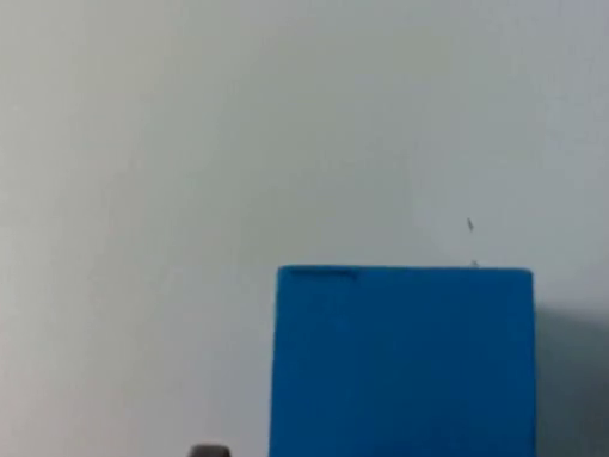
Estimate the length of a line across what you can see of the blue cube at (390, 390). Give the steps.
Physical span ≈ 5.2 cm
Endpoints: (272, 386), (535, 397)
Apparent span = √((535 - 272)² + (397 - 386)²) = 263 px
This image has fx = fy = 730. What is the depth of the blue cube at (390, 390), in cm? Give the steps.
Depth = focal length × physical span / apparent span = 730 × 5.2 / 263 = 14.4 cm
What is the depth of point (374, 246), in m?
0.209
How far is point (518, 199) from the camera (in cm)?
20.5
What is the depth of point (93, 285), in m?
0.220
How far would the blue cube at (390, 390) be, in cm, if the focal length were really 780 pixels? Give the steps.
Depth = focal length × physical span / apparent span = 780 × 5.2 / 263 = 15.4 cm
